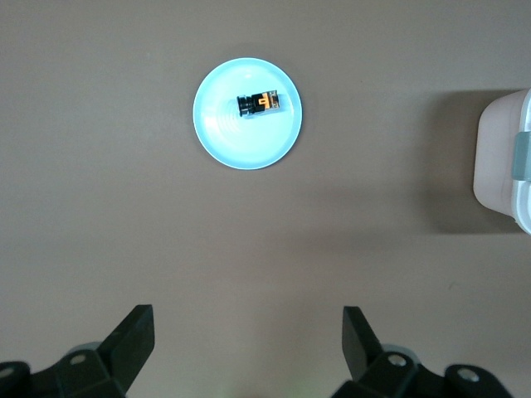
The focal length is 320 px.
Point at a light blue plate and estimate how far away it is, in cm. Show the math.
Location: (224, 142)
Opposite edges: (247, 58), (247, 169)
Apparent size = 169 - 58 = 111 px
Actual size ≈ 18.6 cm
Distance = focal length * actual size / apparent size = 320 * 18.6 / 111 = 53.6 cm
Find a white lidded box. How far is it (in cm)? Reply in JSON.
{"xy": [501, 157], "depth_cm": 48.9}
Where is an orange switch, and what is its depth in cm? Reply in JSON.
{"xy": [260, 102], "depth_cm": 52.4}
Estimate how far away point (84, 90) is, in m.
0.557
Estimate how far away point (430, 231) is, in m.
0.600
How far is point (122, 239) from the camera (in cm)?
60.1
